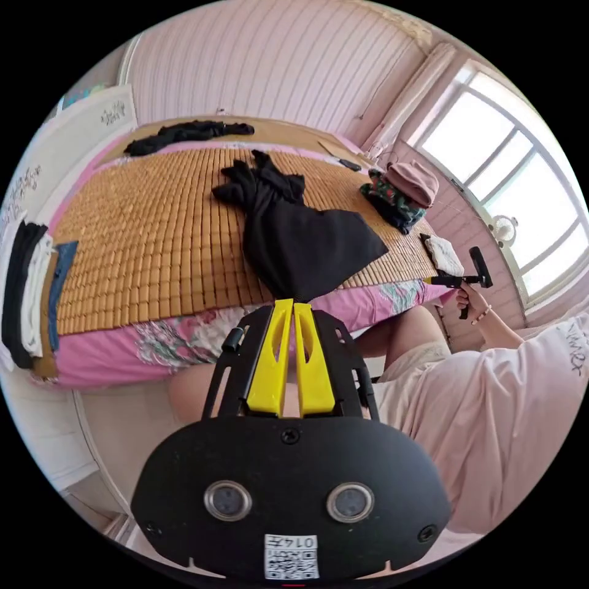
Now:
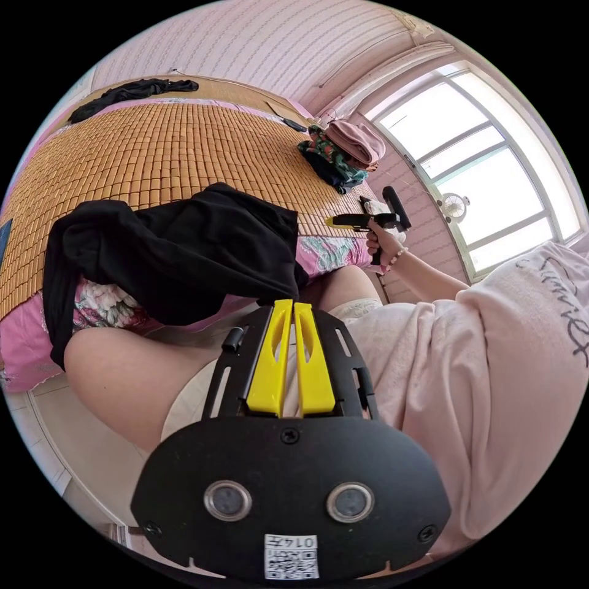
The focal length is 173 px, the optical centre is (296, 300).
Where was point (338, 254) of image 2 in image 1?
[408, 297]
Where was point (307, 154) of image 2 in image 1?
[370, 197]
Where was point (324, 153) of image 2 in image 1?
[386, 196]
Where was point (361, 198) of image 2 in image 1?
[421, 235]
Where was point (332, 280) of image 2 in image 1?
[402, 323]
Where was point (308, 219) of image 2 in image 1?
[383, 266]
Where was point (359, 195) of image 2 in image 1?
[419, 232]
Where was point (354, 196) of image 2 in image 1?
[414, 234]
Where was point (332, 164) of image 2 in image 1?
[394, 206]
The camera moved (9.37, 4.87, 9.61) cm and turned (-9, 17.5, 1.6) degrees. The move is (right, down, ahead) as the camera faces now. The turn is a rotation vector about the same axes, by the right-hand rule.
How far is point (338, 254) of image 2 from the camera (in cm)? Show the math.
Match in image 1: (408, 297)
Lens distortion: too large to triangulate
Depth ~ 65.6 cm
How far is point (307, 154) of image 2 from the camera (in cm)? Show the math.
Match in image 1: (370, 197)
Lens distortion: too large to triangulate
Depth ~ 75.5 cm
